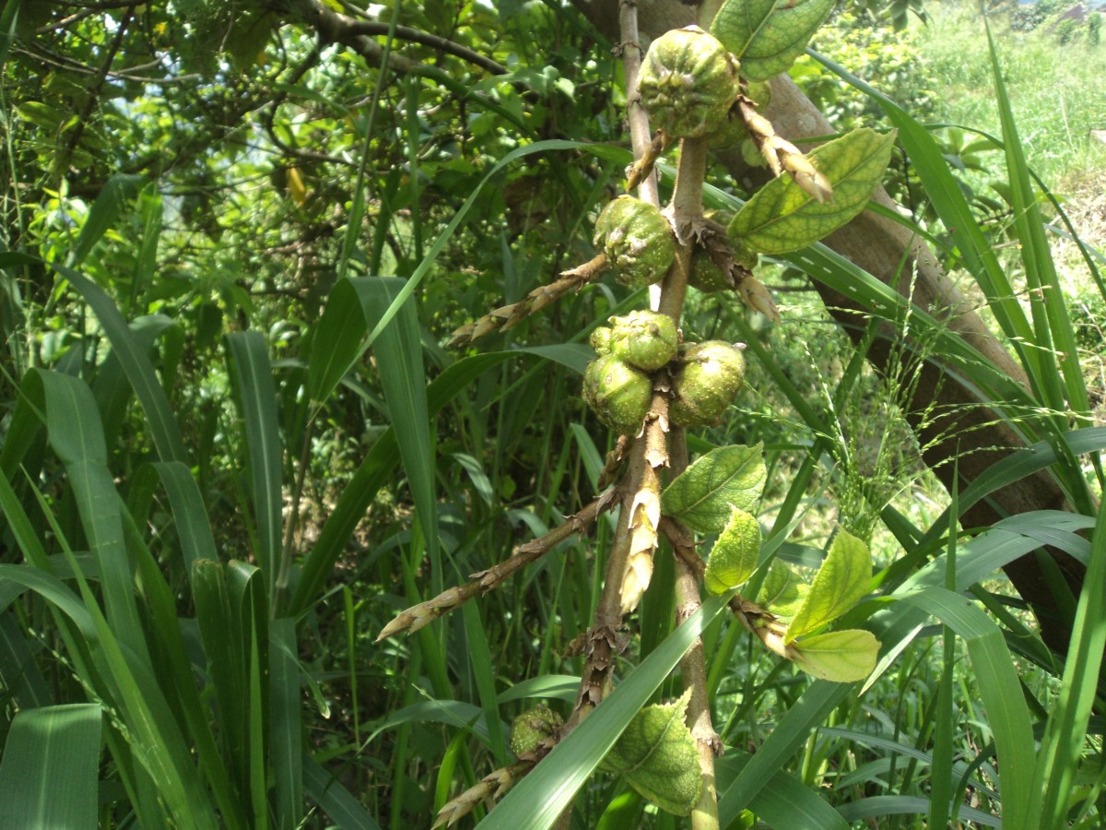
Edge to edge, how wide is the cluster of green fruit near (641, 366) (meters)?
0.055 meters
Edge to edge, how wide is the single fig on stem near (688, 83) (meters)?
0.039 meters
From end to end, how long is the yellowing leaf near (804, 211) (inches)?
2.6 inches
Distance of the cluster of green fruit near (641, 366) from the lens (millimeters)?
505 millimeters
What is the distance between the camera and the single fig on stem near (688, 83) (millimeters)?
499 millimeters
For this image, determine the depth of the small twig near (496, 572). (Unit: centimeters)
50.0 centimeters
